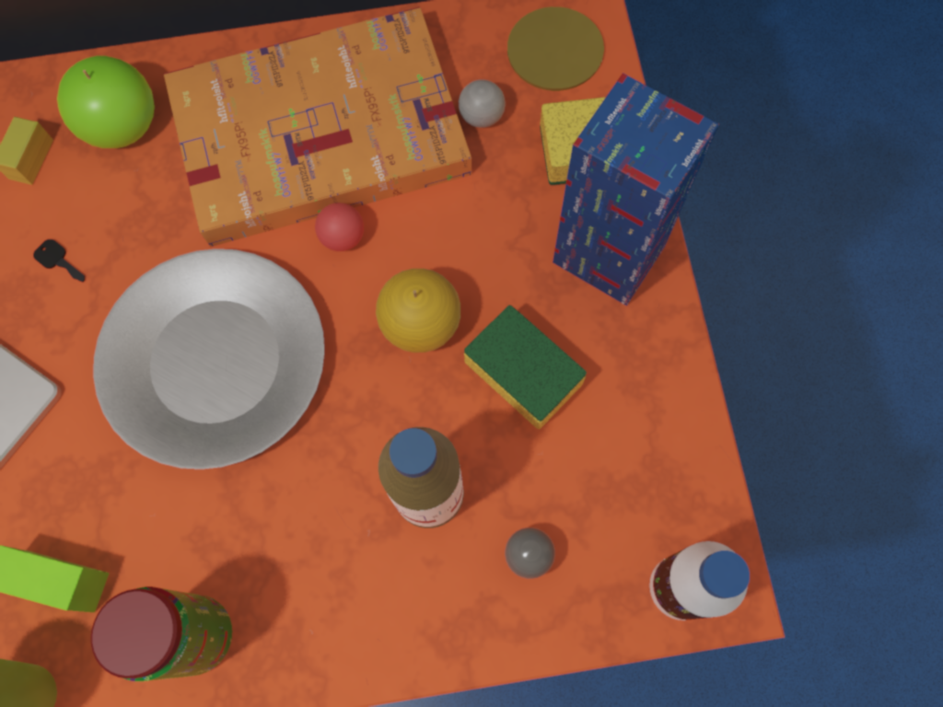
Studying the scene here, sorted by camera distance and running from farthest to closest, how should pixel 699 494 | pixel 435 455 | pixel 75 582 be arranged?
pixel 699 494, pixel 75 582, pixel 435 455

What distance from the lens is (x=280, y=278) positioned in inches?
31.10

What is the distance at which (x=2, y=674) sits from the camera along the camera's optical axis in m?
0.621

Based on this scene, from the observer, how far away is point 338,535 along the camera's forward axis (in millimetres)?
739

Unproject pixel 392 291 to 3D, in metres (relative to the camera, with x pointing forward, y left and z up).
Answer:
(0.739, 0.064, 0.051)

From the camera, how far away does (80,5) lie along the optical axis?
0.878 meters

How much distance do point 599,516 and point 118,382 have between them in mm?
420

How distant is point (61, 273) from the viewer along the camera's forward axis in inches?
32.08

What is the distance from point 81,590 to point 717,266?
52.05 inches

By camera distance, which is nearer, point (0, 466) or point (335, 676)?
point (335, 676)

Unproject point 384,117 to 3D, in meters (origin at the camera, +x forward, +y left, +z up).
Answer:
(0.823, 0.079, 0.215)

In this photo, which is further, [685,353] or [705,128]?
[685,353]

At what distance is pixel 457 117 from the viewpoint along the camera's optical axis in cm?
82.1

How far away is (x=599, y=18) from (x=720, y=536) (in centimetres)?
50.7

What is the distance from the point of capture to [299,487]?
0.752 m

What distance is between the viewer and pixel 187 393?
2.540 feet

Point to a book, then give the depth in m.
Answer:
[315, 126], 0.821 m

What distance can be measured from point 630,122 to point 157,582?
511 millimetres

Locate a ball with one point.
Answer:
(529, 552)
